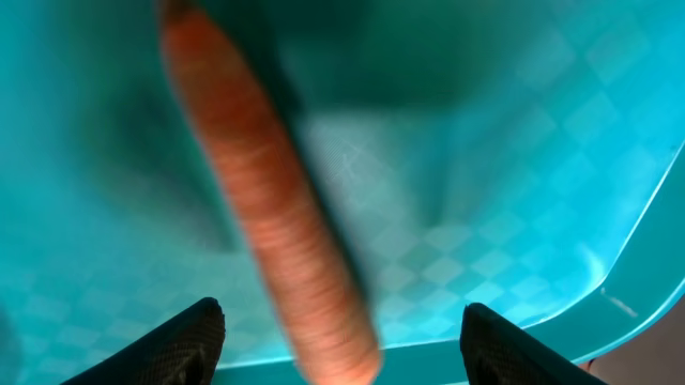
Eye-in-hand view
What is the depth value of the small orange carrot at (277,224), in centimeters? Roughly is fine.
about 9 centimeters

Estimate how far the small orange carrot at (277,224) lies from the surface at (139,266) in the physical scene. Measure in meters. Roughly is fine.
about 0.05 meters

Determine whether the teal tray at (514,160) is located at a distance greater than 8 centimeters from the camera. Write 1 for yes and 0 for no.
1

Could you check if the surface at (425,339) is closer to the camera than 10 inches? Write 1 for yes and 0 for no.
1

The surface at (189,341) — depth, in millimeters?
about 79 millimeters

